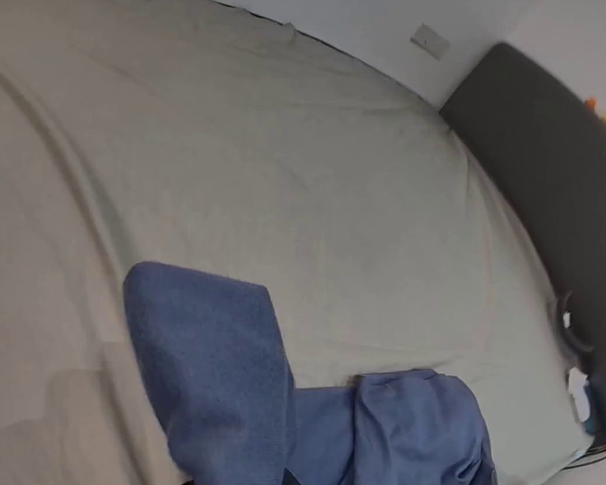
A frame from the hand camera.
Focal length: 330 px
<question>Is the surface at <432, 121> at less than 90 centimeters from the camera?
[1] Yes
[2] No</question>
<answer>[2] No</answer>
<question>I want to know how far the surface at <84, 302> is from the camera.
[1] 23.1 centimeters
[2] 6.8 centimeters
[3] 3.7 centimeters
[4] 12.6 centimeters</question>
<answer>[1] 23.1 centimeters</answer>
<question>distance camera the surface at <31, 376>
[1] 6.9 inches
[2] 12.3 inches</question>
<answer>[1] 6.9 inches</answer>
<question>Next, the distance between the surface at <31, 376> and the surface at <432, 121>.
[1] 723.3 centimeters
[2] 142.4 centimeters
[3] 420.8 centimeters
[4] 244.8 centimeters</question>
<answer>[2] 142.4 centimeters</answer>
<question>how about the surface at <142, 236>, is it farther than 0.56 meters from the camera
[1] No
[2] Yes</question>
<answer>[1] No</answer>
